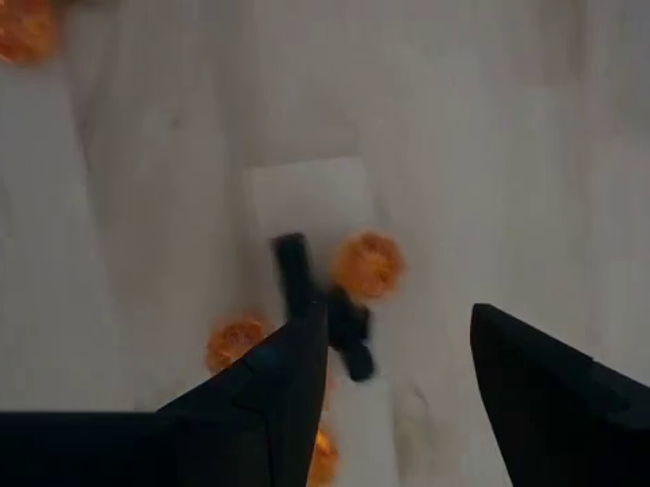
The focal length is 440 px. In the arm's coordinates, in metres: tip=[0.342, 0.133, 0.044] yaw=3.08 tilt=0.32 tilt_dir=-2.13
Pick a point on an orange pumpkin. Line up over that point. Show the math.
Orange pumpkin: pixel (8, 26)
Where the gripper would land: (362, 285)
Error right in the picture ≈ -0.108 m
Error up in the picture ≈ 0.081 m
Picture right, in the arm's axes = (cos(yaw), sin(yaw)) = (cos(3.08), sin(3.08)) = (-0.998, 0.062)
Picture up, in the arm's axes = (-sin(yaw), cos(yaw)) = (-0.062, -0.998)
Move = error right × picture right + error up × picture up = -0.108 × (-0.998, 0.062) + 0.081 × (-0.062, -0.998) = (0.103, -0.088) m
Target = tip + move = (0.342, 0.133) + (0.103, -0.088) = (0.445, 0.045) m
Distance to move = √(0.103² + (-0.088)²) = 0.135 m
Lined up before moving (within 0.02 m)? 0.135 ≥ 0.02, so no
